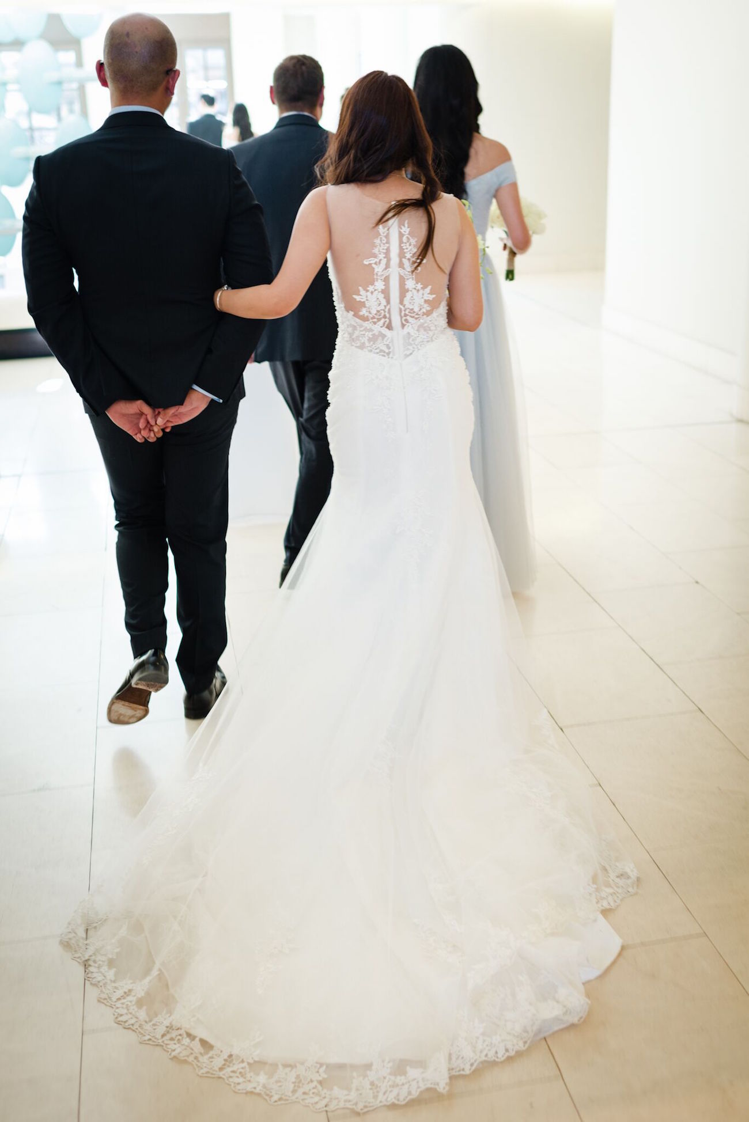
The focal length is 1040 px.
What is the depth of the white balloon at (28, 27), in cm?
821.9
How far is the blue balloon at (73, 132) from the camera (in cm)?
817.2
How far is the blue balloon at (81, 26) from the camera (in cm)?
851.6
